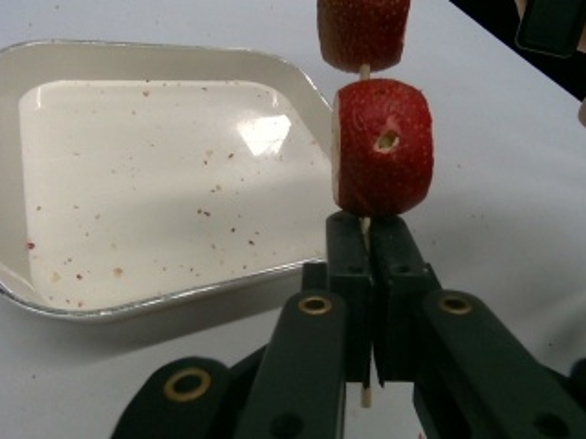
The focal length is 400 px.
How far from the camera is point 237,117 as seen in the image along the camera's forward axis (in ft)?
0.709

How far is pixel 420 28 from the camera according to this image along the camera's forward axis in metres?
0.403

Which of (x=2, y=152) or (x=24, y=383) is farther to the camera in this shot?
(x=2, y=152)

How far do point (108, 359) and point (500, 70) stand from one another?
414 millimetres

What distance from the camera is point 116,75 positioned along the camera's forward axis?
211mm

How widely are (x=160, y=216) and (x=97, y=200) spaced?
2.4cm

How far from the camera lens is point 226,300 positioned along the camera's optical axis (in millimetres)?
146

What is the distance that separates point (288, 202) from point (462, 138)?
0.157m

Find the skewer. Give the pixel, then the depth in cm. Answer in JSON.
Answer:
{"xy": [363, 227], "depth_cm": 9.6}

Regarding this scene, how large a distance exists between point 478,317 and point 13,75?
21.1 cm

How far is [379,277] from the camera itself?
7.9 cm

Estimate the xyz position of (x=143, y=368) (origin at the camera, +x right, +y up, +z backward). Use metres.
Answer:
(-0.046, -0.046, -0.125)

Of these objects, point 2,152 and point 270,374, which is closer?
point 270,374

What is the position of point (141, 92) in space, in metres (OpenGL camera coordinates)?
(-0.078, 0.066, -0.211)

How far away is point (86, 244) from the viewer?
0.479 ft

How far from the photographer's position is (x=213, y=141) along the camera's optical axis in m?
0.198

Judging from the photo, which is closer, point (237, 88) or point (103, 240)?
point (103, 240)

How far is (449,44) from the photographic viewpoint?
0.392 metres
